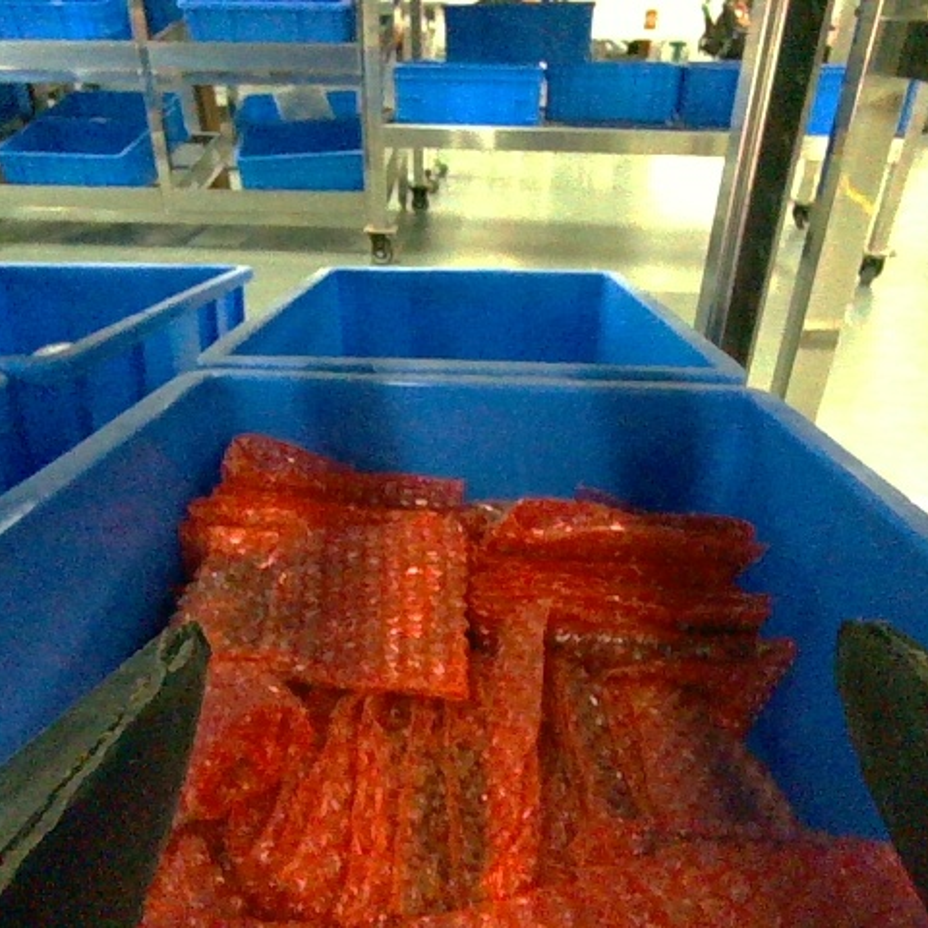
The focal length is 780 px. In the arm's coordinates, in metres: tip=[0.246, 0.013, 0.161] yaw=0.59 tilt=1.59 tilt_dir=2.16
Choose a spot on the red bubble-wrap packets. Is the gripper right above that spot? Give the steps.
Red bubble-wrap packets: at (451, 718)
Spot straight below the gripper: below the picture
Offset right in the picture ≈ -0.007 m
Offset up in the picture ≈ 0.142 m
Picture right, in the arm's axes = (cos(yaw), sin(yaw)) = (cos(0.59), sin(0.59)) = (0.831, 0.556)
Picture up, in the arm's axes = (-sin(yaw), cos(yaw)) = (-0.556, 0.831)
Move = offset right × picture right + offset up × picture up = -0.007 × (0.831, 0.556) + 0.142 × (-0.556, 0.831) = (-0.085, 0.114) m
Goal = tip + move = (0.246, 0.013) + (-0.085, 0.114) = (0.161, 0.127) m
Distance to move = √((-0.085)² + 0.114²) = 0.142 m
Lined up (within 0.02 m)? 0.142 ≥ 0.02, so no
